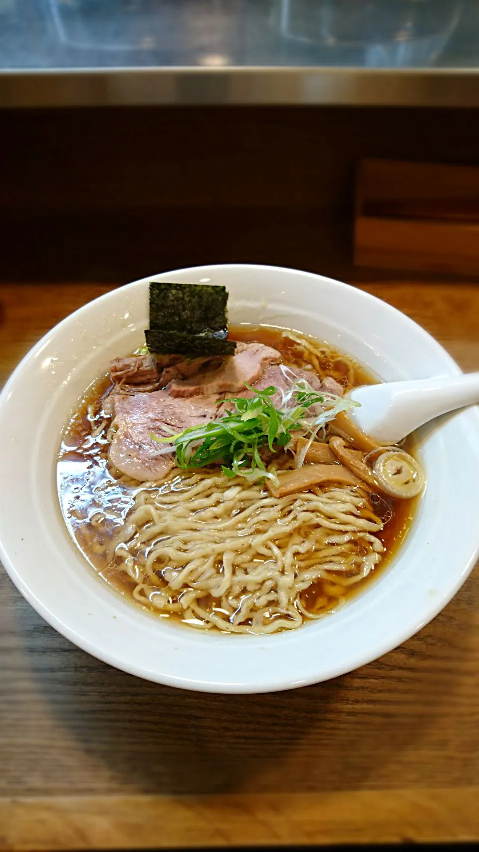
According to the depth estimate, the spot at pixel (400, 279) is 48.3 cm from the camera.
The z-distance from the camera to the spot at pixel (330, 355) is 40.5 cm.
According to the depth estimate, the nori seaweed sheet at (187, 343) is 37.5 cm from the camera.
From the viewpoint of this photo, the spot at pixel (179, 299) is 36.3 cm away.
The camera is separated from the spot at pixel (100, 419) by 37.8 cm.
